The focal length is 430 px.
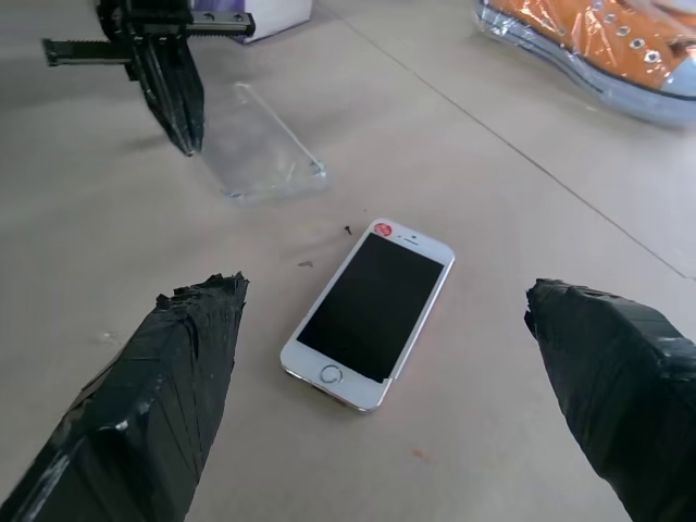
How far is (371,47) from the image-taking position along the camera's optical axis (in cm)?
42.1

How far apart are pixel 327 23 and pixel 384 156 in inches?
8.35

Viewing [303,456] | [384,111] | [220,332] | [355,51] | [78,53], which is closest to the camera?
[220,332]

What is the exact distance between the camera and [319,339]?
214 millimetres

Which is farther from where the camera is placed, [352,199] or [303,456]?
[352,199]

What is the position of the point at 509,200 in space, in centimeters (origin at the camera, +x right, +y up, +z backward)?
(11.5, 4.2, -29.7)

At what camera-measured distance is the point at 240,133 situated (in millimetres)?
317

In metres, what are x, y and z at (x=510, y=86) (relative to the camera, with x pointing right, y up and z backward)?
(0.158, 0.164, -0.402)

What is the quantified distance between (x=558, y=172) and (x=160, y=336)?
1.070 feet

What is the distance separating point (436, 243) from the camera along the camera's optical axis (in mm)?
262

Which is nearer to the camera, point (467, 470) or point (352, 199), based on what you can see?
point (467, 470)

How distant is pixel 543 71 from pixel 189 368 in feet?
1.544

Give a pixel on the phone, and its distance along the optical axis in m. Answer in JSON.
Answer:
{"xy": [370, 313], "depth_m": 0.226}

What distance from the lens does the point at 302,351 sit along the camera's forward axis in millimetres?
209

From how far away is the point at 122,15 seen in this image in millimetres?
249

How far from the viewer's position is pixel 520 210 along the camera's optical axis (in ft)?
0.953

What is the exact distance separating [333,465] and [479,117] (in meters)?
0.301

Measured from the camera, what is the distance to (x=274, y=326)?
22.2cm
